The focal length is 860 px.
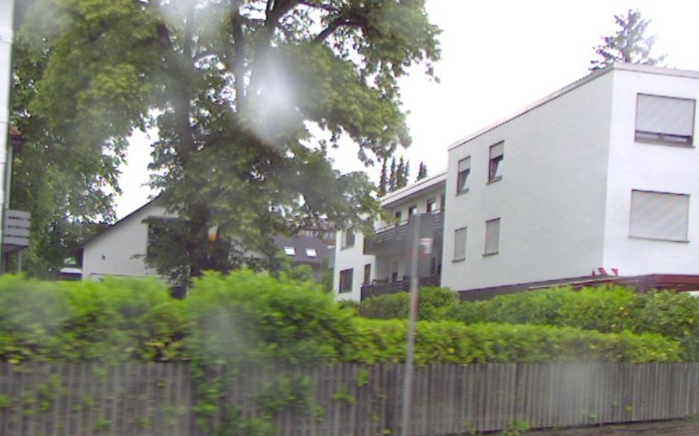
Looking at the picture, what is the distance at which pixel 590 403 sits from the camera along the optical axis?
12.2 metres

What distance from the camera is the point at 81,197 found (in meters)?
68.1

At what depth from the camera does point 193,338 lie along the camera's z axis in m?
8.10

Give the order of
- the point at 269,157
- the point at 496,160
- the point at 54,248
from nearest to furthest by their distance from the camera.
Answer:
the point at 269,157, the point at 496,160, the point at 54,248

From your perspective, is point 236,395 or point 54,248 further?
point 54,248

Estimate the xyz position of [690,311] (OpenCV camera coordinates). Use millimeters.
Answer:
(5050, 1427, 14015)

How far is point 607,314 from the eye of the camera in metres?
15.2

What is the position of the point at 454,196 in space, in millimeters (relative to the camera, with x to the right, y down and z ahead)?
(4150, -772, 37068)

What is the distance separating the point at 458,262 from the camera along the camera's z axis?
36139 millimetres

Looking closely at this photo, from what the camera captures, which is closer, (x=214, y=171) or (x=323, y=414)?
(x=323, y=414)

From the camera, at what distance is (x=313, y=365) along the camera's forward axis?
892 centimetres

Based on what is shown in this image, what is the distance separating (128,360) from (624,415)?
8112 millimetres

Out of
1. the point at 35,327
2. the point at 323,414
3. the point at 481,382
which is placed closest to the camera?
the point at 35,327

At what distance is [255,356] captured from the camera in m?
8.44

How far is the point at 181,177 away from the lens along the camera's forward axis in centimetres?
2379

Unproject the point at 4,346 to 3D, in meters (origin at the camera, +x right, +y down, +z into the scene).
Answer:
(-2.92, 1.02, 6.87)

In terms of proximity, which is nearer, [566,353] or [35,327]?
[35,327]

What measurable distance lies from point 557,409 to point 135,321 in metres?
6.34

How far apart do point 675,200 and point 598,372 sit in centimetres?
1745

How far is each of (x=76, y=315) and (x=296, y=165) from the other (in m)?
20.4

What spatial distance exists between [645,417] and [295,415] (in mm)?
6393

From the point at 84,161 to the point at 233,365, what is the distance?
34329mm

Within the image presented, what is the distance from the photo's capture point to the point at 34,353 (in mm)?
6971
